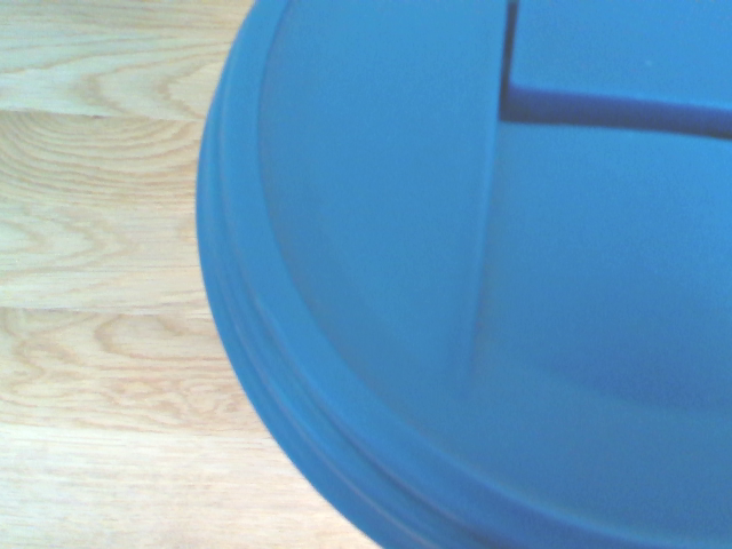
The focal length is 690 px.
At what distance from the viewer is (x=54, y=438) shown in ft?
0.971

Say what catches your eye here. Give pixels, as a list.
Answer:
- blue lid [458, 229]
